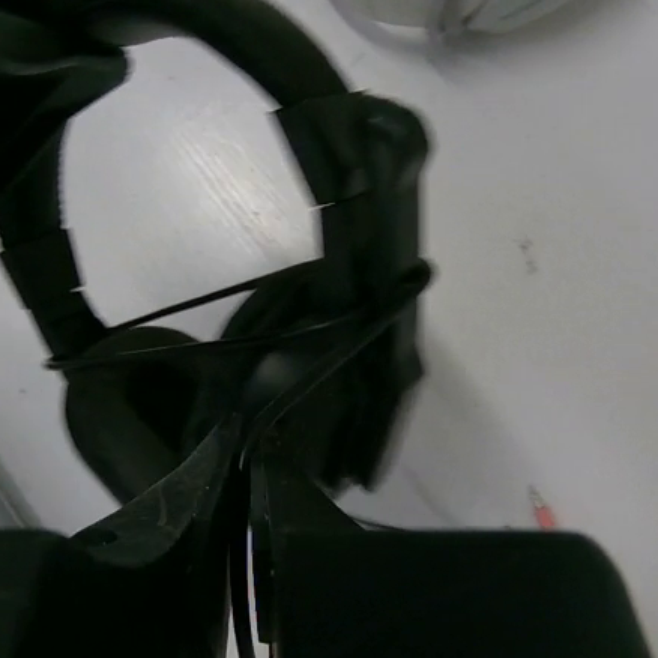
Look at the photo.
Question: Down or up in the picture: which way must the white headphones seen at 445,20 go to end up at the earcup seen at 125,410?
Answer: down

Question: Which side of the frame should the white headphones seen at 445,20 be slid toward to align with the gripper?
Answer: left

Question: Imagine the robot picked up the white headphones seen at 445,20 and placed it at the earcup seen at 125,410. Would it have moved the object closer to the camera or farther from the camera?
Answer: closer

